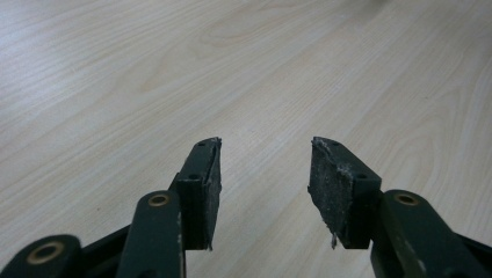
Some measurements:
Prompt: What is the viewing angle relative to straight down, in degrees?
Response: 33

